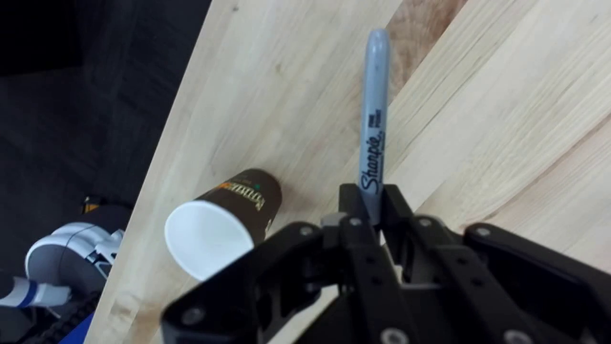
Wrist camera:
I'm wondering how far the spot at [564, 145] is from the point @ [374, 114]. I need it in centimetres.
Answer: Best guess: 23.1 cm.
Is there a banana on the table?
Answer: No, there is no banana on the table.
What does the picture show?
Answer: A black gripper is at a marker on a light wooden table, with a paper cup lying on its side nearby.
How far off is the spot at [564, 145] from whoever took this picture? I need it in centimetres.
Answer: 29.5 cm or so.
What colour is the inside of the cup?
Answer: The inside of the cup is white.
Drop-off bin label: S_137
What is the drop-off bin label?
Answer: S_137
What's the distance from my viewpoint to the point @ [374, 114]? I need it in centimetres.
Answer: Looks like 15.8 cm.
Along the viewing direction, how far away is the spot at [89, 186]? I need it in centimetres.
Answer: Roughly 187.8 cm from the viewpoint.
